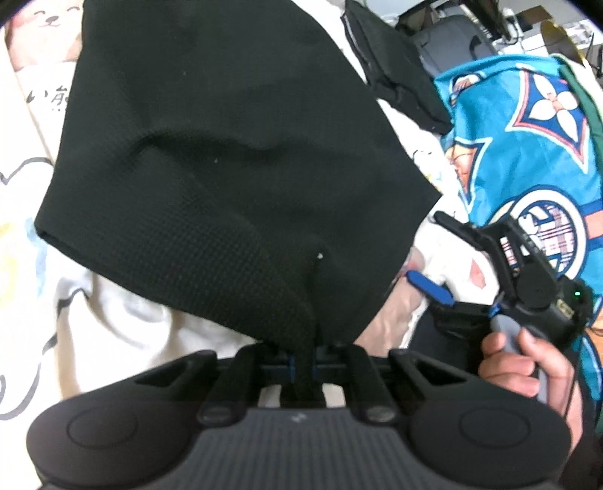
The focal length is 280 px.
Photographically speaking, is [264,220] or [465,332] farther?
[465,332]

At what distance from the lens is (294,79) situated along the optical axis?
23.4 centimetres

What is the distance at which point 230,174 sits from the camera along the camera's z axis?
18.0 centimetres

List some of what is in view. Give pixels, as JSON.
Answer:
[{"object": "blue patterned blanket", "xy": [528, 151]}]

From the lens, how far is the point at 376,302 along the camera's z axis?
0.230 m

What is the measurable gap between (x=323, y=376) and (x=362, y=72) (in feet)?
1.403

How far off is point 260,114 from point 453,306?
10.73 inches

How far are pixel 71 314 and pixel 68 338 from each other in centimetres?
1.2

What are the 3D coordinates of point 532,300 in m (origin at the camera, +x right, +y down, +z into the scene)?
(0.206, 0.031, 0.178)

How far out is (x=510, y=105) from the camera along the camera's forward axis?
0.338 meters

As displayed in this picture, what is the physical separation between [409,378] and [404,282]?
0.224 m

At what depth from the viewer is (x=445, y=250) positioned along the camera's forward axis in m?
0.368

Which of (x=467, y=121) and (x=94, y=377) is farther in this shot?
(x=467, y=121)

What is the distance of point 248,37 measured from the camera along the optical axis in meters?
0.206

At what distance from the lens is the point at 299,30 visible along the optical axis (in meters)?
0.243

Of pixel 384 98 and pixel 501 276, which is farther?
pixel 384 98

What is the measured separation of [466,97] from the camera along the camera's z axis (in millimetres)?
419

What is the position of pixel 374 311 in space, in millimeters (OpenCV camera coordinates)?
(64, 39, 227)
